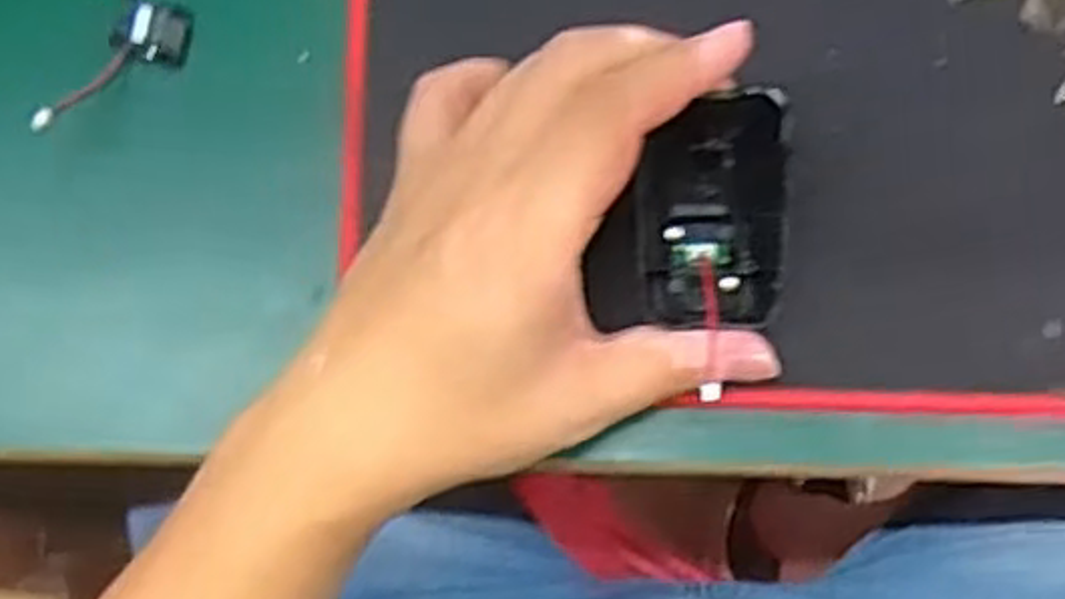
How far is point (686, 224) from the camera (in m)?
0.356
